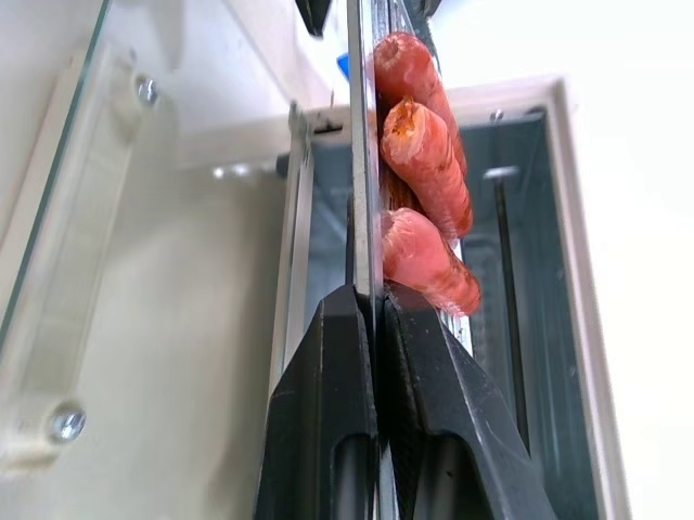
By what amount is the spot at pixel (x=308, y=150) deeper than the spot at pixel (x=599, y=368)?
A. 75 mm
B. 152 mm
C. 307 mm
A. 75 mm
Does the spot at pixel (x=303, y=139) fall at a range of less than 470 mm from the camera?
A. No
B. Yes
B. Yes
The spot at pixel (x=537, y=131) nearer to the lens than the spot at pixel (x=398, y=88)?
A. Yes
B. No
B. No
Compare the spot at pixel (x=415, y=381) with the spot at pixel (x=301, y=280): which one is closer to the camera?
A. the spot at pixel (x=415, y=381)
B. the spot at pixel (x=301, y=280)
A. the spot at pixel (x=415, y=381)
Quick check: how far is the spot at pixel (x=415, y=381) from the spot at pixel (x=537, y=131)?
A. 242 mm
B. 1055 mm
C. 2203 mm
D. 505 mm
A. 242 mm
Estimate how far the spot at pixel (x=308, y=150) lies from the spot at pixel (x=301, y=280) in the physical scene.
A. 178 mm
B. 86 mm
B. 86 mm
